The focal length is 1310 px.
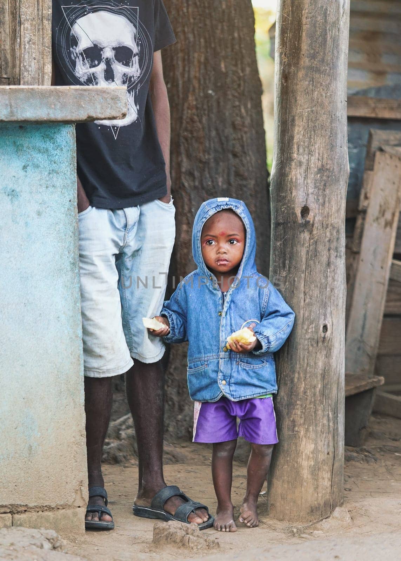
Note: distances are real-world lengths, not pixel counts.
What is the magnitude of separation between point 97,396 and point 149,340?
0.42 meters

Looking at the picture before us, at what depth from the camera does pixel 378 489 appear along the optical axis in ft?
22.9

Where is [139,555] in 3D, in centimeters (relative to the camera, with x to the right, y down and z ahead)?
(-23, 104, 493)

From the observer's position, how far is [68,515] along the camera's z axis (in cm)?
528

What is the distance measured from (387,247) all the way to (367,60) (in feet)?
5.21

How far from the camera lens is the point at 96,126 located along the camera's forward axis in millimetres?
5531

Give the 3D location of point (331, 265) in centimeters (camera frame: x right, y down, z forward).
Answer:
(59, -7, 588)

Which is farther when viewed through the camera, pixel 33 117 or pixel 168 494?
pixel 168 494

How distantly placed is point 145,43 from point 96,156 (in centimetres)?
63

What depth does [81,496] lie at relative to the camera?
17.5 ft

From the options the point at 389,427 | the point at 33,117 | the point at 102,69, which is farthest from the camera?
the point at 389,427

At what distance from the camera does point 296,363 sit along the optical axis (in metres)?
5.89

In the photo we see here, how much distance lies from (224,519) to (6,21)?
7.54 feet

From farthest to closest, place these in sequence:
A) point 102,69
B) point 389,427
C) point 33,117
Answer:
1. point 389,427
2. point 102,69
3. point 33,117

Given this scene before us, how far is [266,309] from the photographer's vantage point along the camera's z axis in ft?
19.2

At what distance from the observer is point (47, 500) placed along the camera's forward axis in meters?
5.22

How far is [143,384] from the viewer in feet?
19.7

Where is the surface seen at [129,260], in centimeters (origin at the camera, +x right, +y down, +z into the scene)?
(-32, -9, 589)

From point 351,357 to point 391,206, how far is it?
1207 millimetres

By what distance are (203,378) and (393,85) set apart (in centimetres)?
553

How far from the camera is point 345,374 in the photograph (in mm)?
9523

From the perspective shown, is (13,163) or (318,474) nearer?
(13,163)
